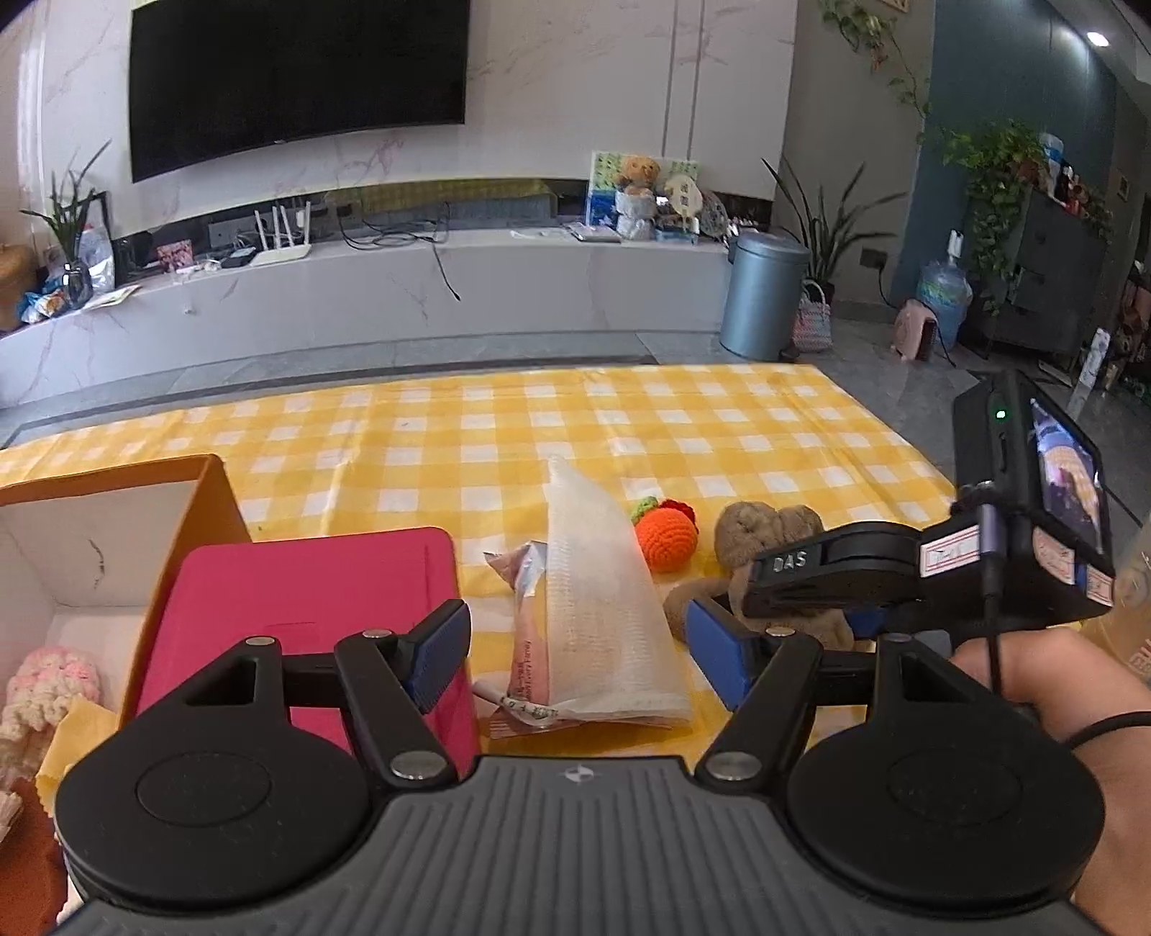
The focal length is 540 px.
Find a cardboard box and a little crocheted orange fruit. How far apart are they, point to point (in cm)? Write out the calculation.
Cardboard box: at (117, 577), depth ≈ 24.5 cm
Little crocheted orange fruit: at (665, 531), depth ≈ 32.7 cm
Difference across the image ≈ 34.7 cm
Depth difference = 32.7 − 24.5 = 8.2 cm
Total distance = √(difference across the image² + depth difference²) = √(34.7² + 8.2²) = 35.7 cm
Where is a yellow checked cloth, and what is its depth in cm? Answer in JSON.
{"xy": [453, 453], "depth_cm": 42.4}
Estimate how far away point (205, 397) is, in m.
1.249
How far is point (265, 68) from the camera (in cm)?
102.1
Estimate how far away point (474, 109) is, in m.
1.361
